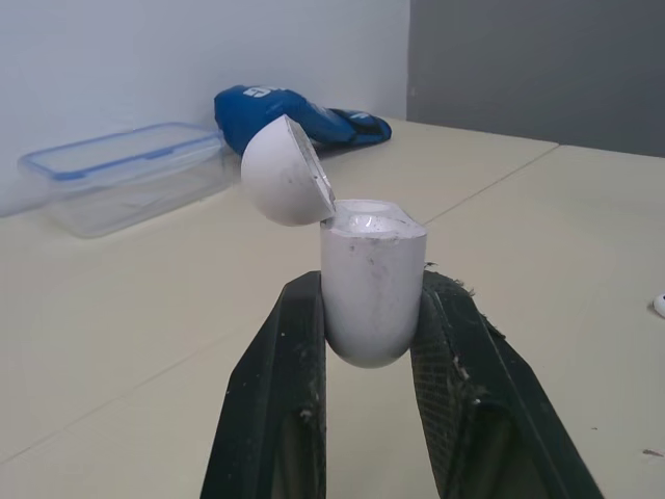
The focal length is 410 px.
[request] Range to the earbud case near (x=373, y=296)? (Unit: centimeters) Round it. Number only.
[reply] 7
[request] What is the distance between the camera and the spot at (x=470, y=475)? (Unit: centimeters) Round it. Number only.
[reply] 6
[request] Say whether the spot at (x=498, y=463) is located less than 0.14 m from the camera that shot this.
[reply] yes
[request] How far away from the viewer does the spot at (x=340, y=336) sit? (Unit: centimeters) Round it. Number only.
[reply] 8
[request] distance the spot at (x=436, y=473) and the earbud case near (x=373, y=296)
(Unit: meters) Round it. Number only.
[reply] 0.03
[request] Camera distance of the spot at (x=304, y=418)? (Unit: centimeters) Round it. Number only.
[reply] 6
